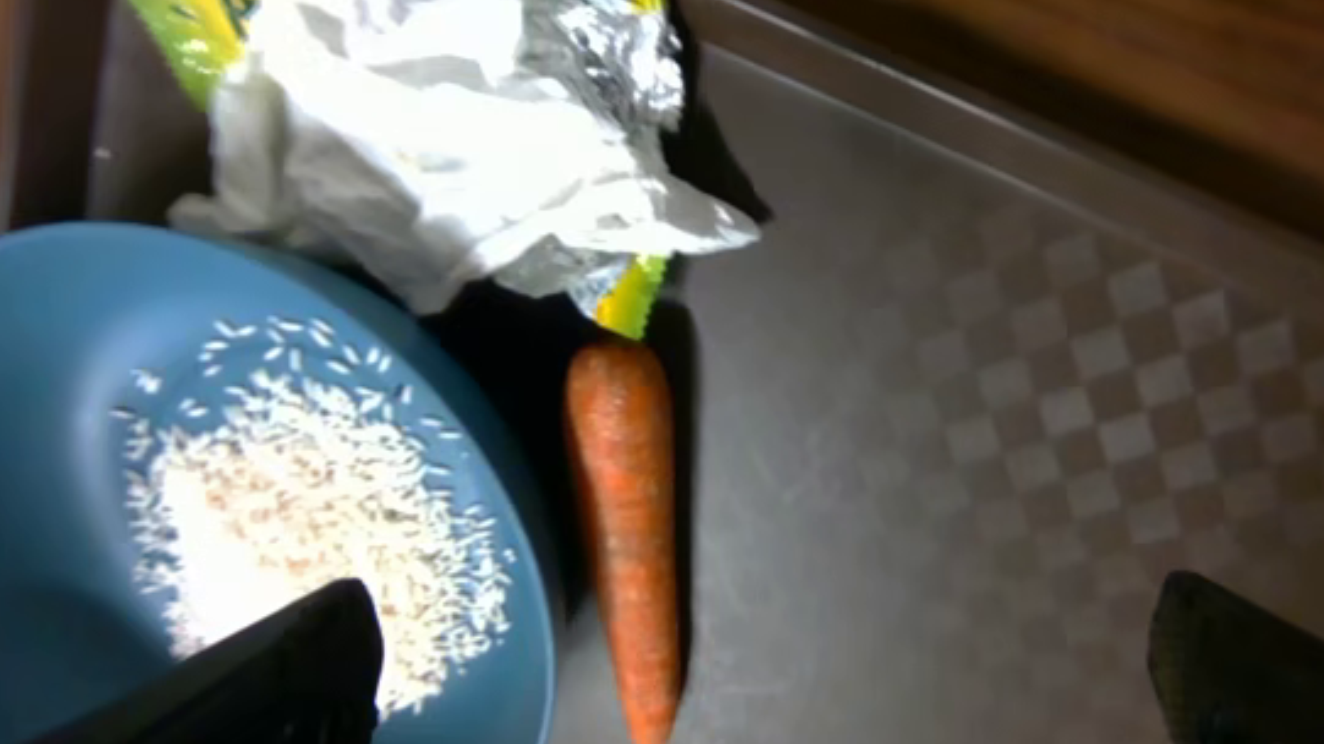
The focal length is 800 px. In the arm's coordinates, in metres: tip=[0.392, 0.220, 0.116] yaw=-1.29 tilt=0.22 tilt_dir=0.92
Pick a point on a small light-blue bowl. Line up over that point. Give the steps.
Small light-blue bowl: pixel (104, 297)
Where the gripper would land: (810, 368)
Error right in the image: about -0.187 m
Error up in the image: about 0.020 m
Image right, in the arm's axes = (cos(yaw), sin(yaw)) = (cos(-1.29), sin(-1.29)) = (0.277, -0.961)
Image up, in the arm's axes = (-sin(yaw), cos(yaw)) = (0.961, 0.277)
Move = error right * image right + error up * image up = -0.187 * (0.277, -0.961) + 0.020 * (0.961, 0.277) = (-0.033, 0.185) m
Target = tip + move = (0.392, 0.220) + (-0.033, 0.185) = (0.359, 0.405) m
Distance to move = sqrt((-0.033)^2 + 0.185^2) = 0.188 m
Lined up already (within 0.02 m)? 0.188 >= 0.02, so no
